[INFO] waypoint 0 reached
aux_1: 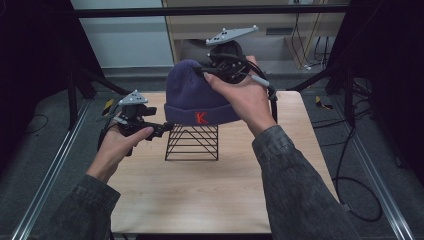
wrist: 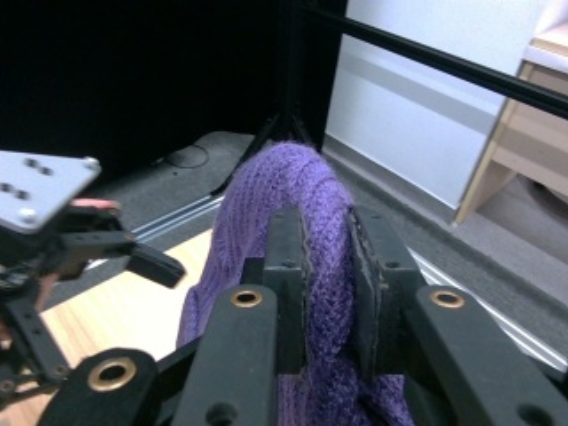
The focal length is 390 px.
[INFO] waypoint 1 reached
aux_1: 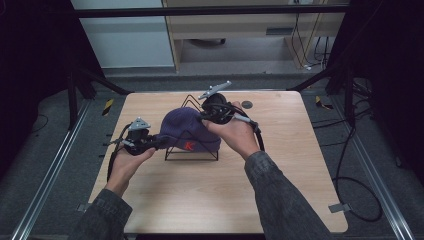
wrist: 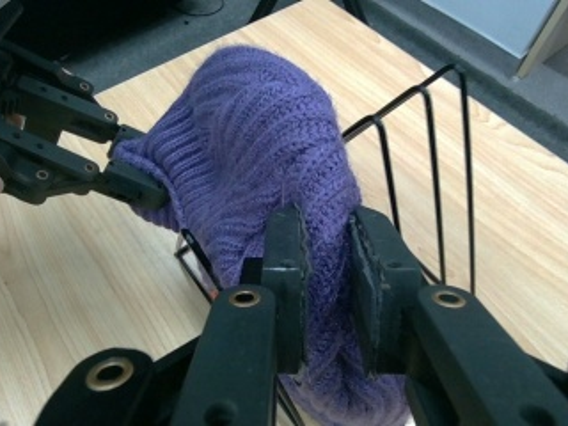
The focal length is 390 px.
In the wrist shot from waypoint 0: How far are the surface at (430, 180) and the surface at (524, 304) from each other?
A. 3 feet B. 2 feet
B

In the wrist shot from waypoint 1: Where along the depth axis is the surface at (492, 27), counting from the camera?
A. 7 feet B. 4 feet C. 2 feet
B

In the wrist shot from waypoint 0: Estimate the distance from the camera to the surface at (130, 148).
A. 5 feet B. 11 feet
A

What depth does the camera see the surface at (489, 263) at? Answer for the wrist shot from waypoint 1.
1 foot

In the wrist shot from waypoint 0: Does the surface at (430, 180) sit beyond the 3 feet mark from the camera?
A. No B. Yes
B

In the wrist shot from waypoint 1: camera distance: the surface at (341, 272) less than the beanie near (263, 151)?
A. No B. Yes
B

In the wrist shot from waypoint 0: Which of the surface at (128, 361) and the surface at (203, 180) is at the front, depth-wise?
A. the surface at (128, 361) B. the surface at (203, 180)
A

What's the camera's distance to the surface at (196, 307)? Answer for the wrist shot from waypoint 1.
1 foot

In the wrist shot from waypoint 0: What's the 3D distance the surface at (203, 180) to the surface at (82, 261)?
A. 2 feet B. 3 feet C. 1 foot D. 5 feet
D

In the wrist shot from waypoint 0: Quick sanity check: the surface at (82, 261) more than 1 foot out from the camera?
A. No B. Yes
A

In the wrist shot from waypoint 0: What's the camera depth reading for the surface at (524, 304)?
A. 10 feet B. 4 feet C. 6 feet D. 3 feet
B

